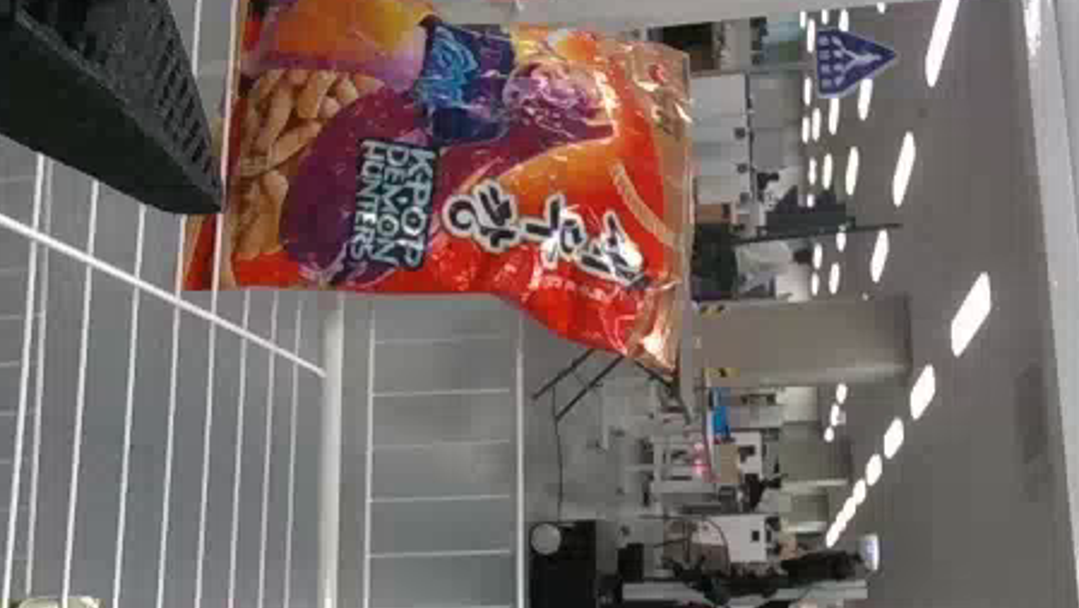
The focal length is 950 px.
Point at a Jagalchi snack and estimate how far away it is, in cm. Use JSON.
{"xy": [412, 150], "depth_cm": 39.0}
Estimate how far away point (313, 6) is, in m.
0.397
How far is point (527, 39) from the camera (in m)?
0.419
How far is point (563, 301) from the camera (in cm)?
41.2
